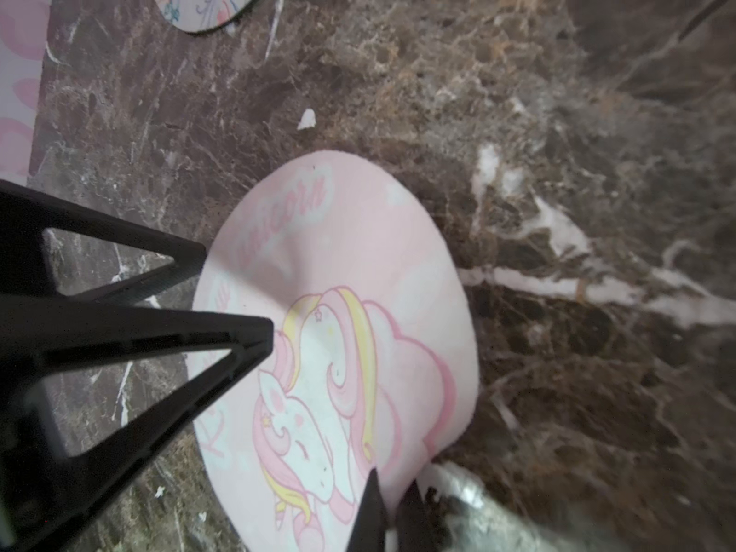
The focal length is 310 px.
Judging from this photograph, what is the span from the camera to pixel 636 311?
79 millimetres

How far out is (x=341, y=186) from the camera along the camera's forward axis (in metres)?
0.13

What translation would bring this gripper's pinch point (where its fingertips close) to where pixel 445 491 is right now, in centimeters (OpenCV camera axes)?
(1.7, 1.9, 1.3)

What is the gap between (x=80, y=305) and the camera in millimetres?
78

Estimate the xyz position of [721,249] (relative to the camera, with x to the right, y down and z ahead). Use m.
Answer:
(0.087, -0.006, 0.070)

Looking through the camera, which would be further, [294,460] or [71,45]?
[71,45]

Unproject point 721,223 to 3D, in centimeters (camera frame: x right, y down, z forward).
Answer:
(8.7, -1.2, 7.0)

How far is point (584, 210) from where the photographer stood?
85mm

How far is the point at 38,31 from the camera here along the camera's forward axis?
0.36 m

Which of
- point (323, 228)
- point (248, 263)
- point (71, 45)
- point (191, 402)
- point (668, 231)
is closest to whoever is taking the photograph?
point (668, 231)

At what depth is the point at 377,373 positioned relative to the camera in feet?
0.36

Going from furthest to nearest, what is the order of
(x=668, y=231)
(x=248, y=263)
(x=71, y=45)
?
(x=71, y=45), (x=248, y=263), (x=668, y=231)

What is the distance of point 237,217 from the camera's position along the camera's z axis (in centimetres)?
16.2

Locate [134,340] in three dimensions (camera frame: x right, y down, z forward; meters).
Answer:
(-0.060, 0.015, 0.083)

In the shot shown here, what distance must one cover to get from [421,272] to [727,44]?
3.66 inches

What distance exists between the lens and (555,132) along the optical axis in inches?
3.52

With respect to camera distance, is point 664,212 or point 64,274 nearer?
point 664,212

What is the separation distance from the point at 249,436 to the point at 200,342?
0.08 meters

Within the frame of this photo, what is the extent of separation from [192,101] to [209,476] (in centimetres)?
20.0

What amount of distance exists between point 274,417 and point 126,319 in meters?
0.08

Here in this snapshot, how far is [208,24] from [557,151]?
0.19 m

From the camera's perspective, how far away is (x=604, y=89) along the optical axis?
8.3 cm

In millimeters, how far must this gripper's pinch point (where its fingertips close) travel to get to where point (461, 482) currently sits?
28

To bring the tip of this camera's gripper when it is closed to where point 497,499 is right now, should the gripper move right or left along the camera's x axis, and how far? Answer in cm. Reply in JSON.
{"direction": "right", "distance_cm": 3.1}

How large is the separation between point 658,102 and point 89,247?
352 mm

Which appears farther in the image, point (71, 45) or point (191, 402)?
point (71, 45)

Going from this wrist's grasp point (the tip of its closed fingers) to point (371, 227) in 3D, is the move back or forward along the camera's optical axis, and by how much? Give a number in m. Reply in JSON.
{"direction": "forward", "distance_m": 0.022}
